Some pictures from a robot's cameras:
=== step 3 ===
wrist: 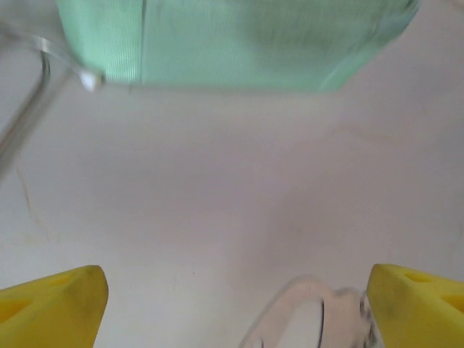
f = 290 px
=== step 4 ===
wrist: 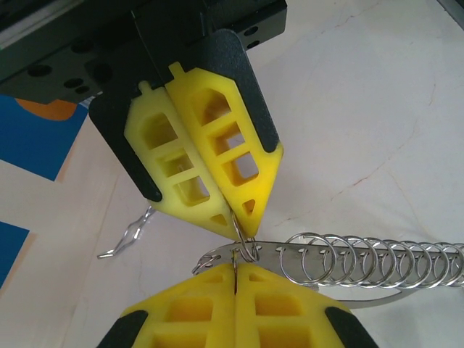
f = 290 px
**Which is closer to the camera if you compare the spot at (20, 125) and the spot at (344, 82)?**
spot at (344, 82)

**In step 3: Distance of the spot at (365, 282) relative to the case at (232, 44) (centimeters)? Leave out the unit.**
20

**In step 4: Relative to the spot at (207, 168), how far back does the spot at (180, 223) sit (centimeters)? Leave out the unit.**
33

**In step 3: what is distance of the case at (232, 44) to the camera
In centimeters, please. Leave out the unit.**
18

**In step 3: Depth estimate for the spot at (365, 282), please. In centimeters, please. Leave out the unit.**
22

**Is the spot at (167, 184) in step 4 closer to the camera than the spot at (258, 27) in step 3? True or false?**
true

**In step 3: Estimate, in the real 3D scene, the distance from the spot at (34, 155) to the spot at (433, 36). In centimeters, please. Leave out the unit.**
47

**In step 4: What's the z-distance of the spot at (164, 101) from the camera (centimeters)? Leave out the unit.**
9

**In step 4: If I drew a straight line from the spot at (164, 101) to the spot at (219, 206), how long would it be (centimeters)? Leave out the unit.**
4

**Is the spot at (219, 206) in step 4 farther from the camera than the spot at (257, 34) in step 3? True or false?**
false

